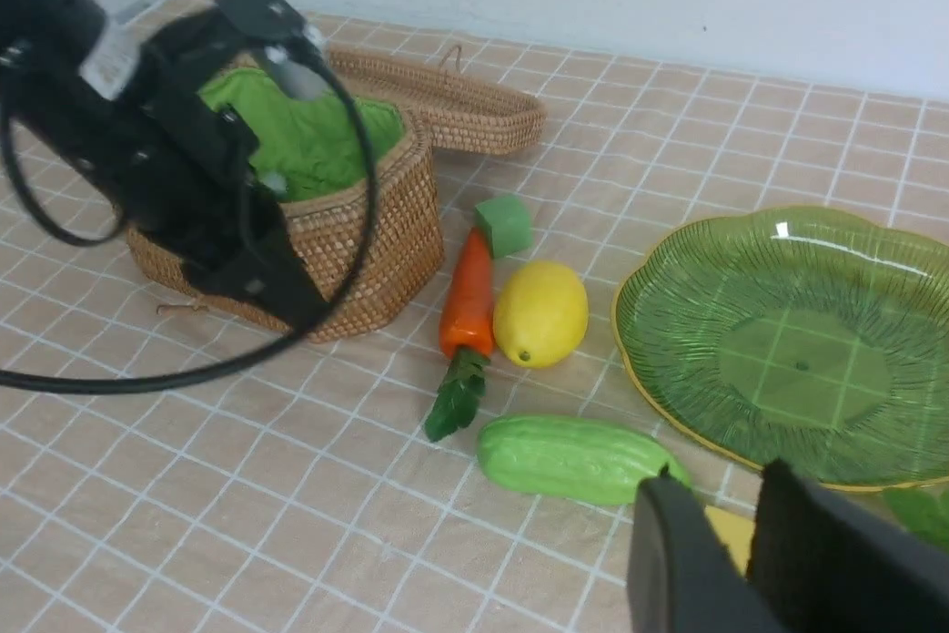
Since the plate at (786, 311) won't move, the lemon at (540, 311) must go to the right in the image to meet it.
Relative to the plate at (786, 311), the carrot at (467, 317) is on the left in the image.
